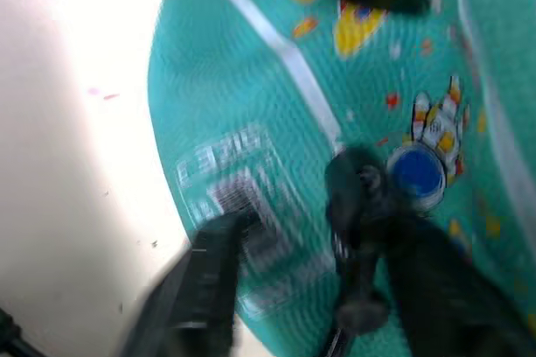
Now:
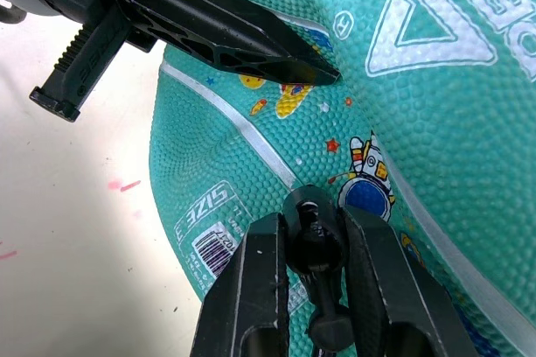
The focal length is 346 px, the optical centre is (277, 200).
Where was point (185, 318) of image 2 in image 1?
[167, 255]
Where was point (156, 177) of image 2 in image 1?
[159, 94]
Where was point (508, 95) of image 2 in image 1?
out of view
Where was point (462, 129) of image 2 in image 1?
out of view
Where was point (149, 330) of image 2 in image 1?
[123, 263]
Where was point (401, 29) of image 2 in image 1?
out of view
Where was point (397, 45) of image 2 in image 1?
out of view
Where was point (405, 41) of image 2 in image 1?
out of view
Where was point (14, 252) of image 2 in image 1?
out of view
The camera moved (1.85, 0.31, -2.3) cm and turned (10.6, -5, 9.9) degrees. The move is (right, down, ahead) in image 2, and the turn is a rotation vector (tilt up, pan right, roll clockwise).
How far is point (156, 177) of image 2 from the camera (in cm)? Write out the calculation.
In image 1: (159, 94)
Lens distortion: small
Without the rotation = (159, 94) rotated by (-10.6, 5, -9.9) degrees = (185, 180)
Parallax in x = 185 - 156 = 29 px
Pixels from centre = 185 - 277 = -92 px
Depth = (focal length * move right - pixels from centre * move ahead) / parallax = (346 * 1.85 - (-92) * (-2.3)) / 29 = (640.1 - 211.6) / 29 = 428.5 / 29 = 14.8 cm
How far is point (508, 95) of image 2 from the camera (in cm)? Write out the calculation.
In image 1: out of view, so can't triangulate
Depth by eye ~ 7.4 cm
